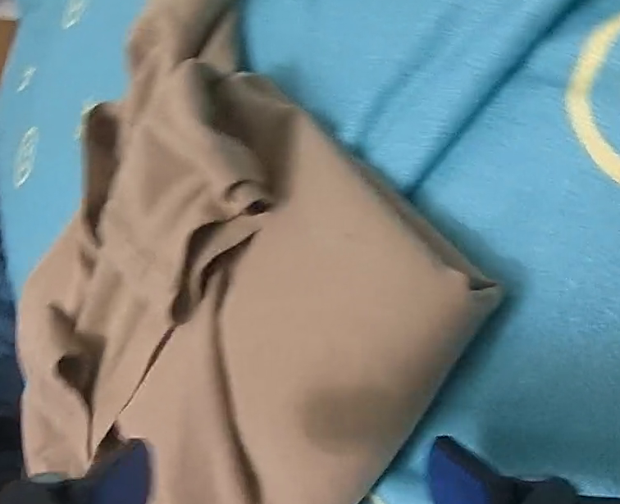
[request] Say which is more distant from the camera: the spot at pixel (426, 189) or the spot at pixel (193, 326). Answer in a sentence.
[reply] The spot at pixel (193, 326) is more distant.
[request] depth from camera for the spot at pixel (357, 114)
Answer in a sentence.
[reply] That's 24.0 centimeters.
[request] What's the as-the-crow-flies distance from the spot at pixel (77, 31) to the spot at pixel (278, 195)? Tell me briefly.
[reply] Best guess: 50.0 centimeters.
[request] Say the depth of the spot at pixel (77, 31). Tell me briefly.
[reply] Looks like 60.8 centimeters.
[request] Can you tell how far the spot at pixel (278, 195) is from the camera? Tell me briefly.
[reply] Depth: 23.3 centimeters.
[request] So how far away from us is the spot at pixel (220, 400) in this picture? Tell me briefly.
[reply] About 22.2 centimeters from the camera.
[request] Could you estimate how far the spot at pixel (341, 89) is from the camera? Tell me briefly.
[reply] Roughly 26.2 centimeters.
